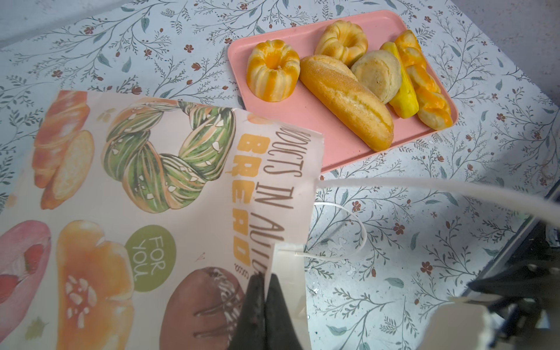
Q: Out of the point at 347,238 and the point at 88,305, which is closer in? Answer in a sentence.
A: Checking the point at 347,238 against the point at 88,305, the one with less depth is the point at 88,305.
Q: Give the depth of the point at 158,125 relative to the camera. No need to be exact. Answer in a sentence.
A: The picture puts the point at 158,125 at a depth of 154 millimeters.
Q: From this vantage point, how far off is the point at 402,164? No need to be exact. Answer in a sentence.
A: The point at 402,164 sits 342 millimeters from the camera.
Q: Camera-to-point at 38,187 range? No need to be exact. Answer in a sentence.
A: The point at 38,187 appears at a camera distance of 147 millimeters.
